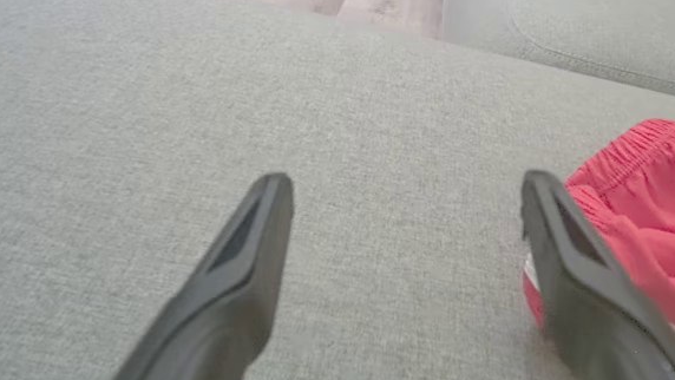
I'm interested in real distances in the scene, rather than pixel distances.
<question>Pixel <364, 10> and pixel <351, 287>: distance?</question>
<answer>approximately 143.3 cm</answer>
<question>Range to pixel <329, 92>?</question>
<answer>approximately 34.1 cm</answer>
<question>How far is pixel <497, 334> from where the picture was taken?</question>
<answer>approximately 21.8 cm</answer>
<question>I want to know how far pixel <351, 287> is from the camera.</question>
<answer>approximately 22.7 cm</answer>
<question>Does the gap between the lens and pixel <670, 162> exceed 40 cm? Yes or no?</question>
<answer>no</answer>
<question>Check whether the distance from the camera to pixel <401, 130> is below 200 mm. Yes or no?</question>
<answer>no</answer>
